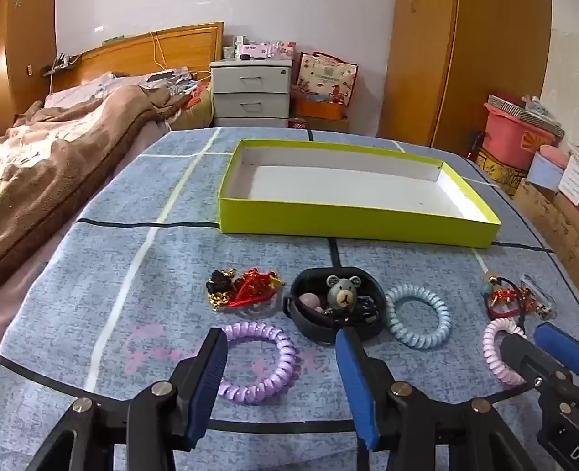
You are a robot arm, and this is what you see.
Question: is the surface at (217, 83) behind the surface at (256, 289) depth-wise
Answer: Yes

Question: Distance of the surface at (234, 114) from the lens? Report lengths in metres. Digits only.
Answer: 1.32

Question: Checking: how far is the surface at (371, 342) from my camera right now? Report lengths in metres. Digits only.
Answer: 0.16

Question: The surface at (460, 198) and the surface at (202, 58): which of them is farther from the lens?
Answer: surface at (202, 58)

Question: Would you say the surface at (232, 81) sits under 2.3m away from the camera?
Answer: Yes

Question: Estimate the true distance between the surface at (460, 198) and the surface at (202, 58). Report lengths in metres. Digits only.
Answer: 1.69

Question: Determine the distance from the surface at (217, 83) to the surface at (234, 114). Report lengths in metres. Digits only.
Answer: 0.19

